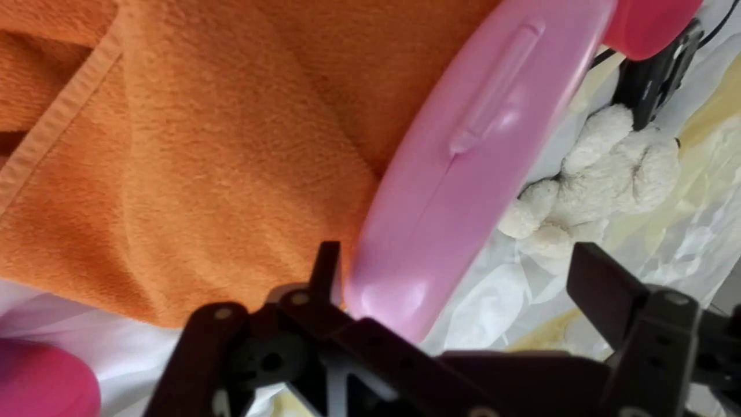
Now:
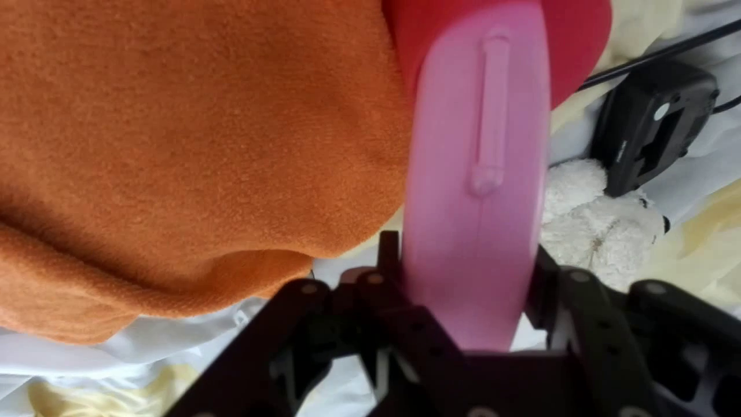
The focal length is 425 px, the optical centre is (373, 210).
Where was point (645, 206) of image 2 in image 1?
[660, 132]
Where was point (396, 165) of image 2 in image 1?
hidden
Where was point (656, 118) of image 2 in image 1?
[674, 57]
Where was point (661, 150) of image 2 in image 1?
[670, 84]
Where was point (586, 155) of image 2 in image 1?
[611, 102]
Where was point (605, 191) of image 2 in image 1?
[633, 126]
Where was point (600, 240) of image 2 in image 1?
[637, 166]
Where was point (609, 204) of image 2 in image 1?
[636, 137]
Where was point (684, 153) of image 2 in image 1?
[678, 85]
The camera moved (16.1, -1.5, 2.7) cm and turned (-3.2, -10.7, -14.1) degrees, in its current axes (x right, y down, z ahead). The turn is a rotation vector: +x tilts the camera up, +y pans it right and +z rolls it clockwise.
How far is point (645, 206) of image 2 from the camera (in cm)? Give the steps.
In image 1: (660, 132)
Lens distortion: small
Without the rotation = (660, 132) rotated by (3.2, 10.7, 14.1) degrees = (813, 188)
Parallax in x = 813 − 645 = 168 px
Pixels from centre = 813 − 373 = 440 px
Depth = (focal length × move right − pixels from centre × move ahead) / parallax = (425 × 16.1 − 440 × 2.7) / 168 = (6842.5 − 1188) / 168 = 5654.5 / 168 = 33.7 cm
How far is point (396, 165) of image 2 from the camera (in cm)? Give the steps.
In image 1: hidden, so can't triangulate
Depth by eye ≈ 21.8 cm
